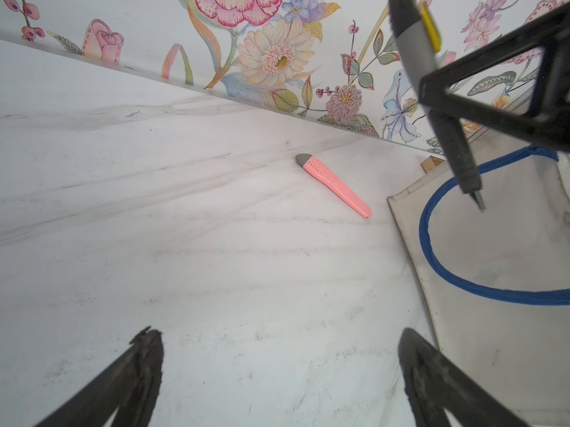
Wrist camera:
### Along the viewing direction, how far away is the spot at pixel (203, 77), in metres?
0.42 m

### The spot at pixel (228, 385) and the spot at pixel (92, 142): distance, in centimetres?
28 cm

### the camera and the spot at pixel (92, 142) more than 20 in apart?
no

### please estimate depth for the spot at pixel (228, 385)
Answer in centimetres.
21 cm

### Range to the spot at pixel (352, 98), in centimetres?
53 cm

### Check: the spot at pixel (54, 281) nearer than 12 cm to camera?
no

